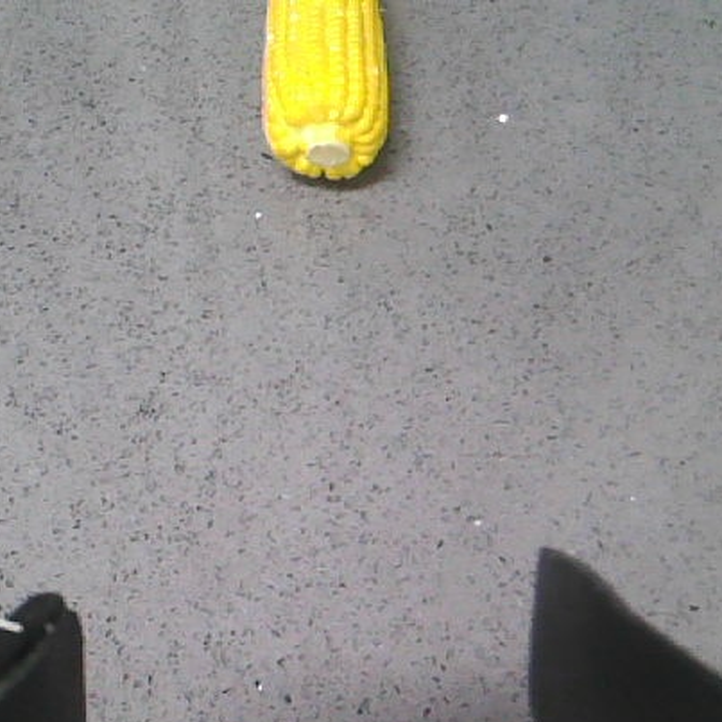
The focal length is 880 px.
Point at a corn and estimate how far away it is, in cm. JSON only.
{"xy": [323, 76], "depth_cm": 34.6}
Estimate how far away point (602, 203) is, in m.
0.37
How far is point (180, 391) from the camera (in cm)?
32.1
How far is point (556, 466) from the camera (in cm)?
30.6
